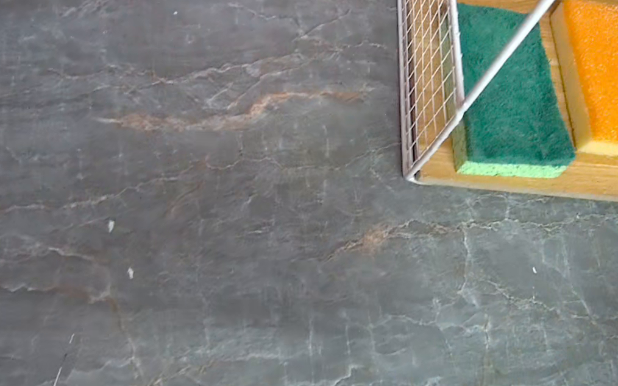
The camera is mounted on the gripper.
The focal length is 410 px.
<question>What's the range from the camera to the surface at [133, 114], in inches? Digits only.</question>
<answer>10.6</answer>
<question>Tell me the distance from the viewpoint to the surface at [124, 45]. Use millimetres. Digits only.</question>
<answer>287</answer>
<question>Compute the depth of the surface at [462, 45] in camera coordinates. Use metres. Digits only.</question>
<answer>0.275</answer>
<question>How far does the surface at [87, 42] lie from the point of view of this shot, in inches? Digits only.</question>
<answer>11.2</answer>
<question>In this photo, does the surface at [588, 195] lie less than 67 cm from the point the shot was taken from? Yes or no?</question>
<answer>yes</answer>
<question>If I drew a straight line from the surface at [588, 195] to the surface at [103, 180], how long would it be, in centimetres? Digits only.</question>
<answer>31.2</answer>
